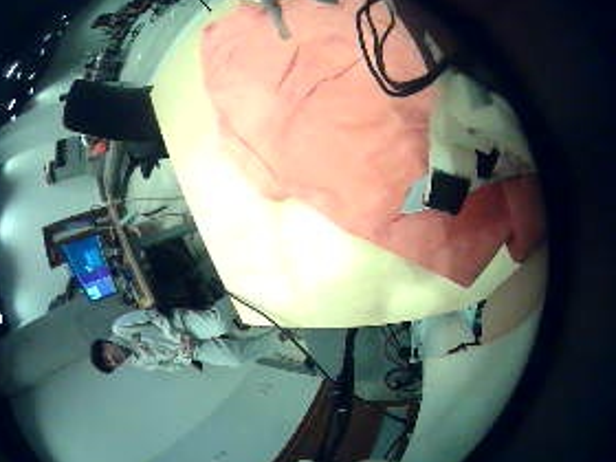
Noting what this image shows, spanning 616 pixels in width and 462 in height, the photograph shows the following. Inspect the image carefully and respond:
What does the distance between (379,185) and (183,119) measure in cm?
40.5

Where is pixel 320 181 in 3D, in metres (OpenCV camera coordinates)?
(0.017, -0.062, 0.211)

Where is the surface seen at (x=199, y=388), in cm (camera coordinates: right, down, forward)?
(-101.1, 169.8, 98.8)

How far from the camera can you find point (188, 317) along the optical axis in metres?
0.830

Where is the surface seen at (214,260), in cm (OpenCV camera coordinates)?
(-21.6, 6.8, 33.9)

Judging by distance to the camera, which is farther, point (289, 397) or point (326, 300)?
point (289, 397)

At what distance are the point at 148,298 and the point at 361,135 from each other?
109.4 centimetres

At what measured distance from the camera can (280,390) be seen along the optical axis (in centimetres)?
112.6

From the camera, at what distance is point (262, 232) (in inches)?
10.67

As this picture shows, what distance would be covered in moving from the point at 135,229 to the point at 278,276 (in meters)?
2.942

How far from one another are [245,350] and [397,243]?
121.6 cm

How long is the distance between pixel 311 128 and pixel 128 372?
266.0cm

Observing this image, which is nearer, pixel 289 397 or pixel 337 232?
pixel 337 232

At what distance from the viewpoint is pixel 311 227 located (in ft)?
0.793

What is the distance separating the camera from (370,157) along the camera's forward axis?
181 mm

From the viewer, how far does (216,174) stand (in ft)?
0.892

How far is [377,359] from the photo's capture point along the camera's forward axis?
430 millimetres

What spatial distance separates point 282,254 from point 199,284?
1.999 m

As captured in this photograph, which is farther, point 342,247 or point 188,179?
point 188,179

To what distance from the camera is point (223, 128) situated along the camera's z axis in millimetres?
242

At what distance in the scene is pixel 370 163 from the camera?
184 mm

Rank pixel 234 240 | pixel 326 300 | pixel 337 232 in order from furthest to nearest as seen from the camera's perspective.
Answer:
pixel 234 240
pixel 326 300
pixel 337 232

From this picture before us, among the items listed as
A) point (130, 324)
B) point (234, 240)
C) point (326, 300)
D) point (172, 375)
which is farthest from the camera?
point (172, 375)
